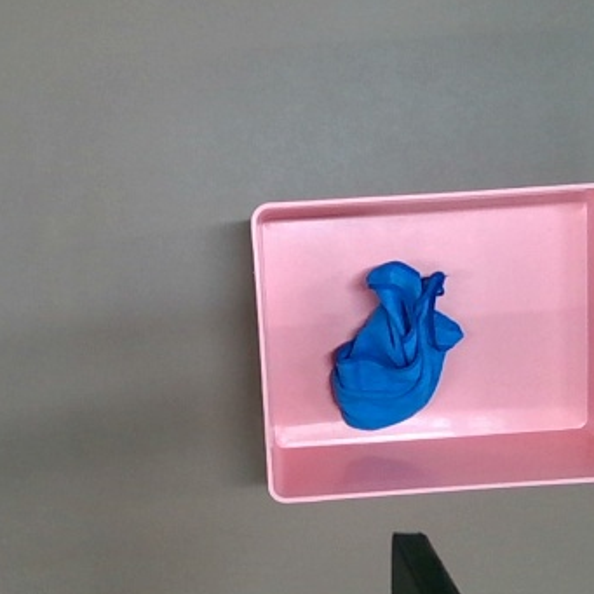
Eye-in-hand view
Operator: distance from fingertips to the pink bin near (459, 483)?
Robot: About 44.1 centimeters.
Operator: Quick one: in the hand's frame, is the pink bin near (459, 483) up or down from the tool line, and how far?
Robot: 13.3 centimeters down.
